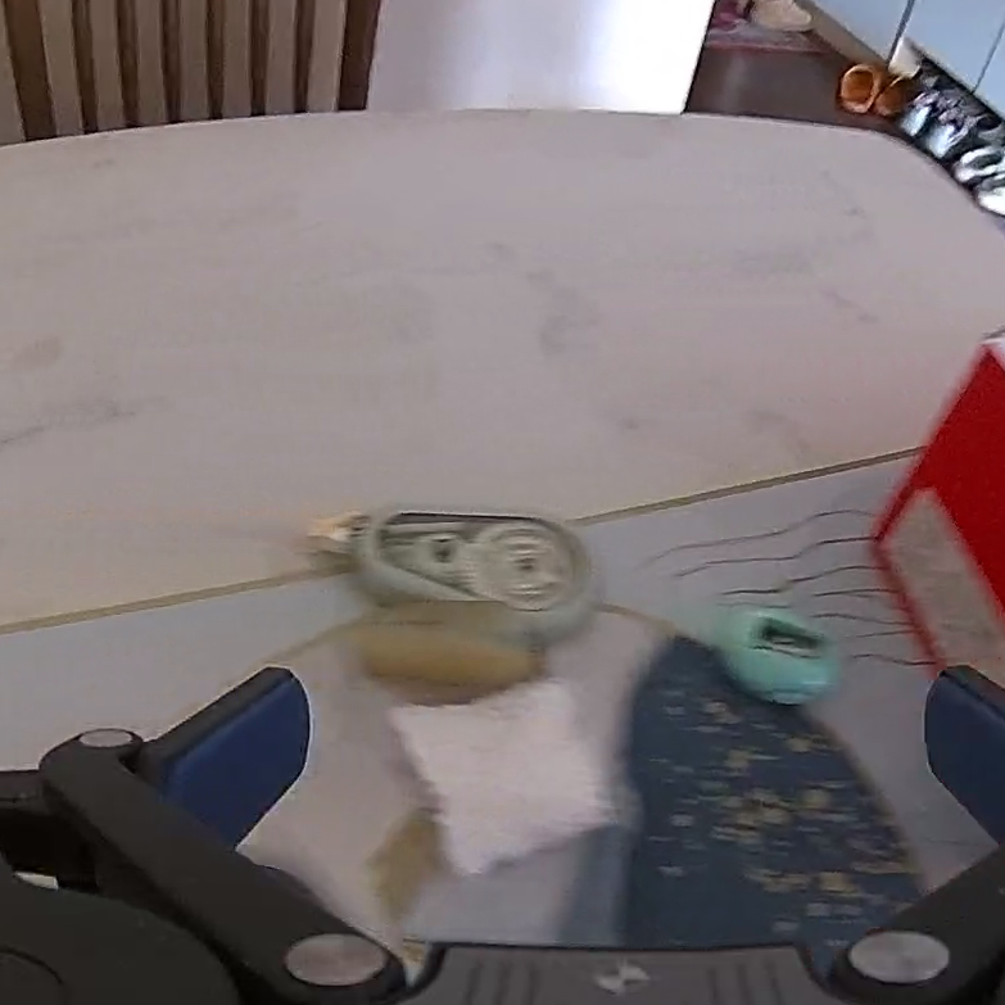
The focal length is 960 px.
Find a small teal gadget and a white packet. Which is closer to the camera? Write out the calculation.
Small teal gadget: at (775, 652), depth ≈ 30.6 cm
White packet: at (508, 774), depth ≈ 26.4 cm
Comparison: 26.4 < 30.6
Closer to the camera: white packet
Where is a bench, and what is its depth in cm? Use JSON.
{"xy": [117, 338], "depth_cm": 35.7}
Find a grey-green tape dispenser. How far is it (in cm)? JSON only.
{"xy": [483, 558], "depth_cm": 31.2}
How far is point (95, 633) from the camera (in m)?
0.273
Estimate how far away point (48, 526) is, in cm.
29.3
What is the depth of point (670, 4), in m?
1.282
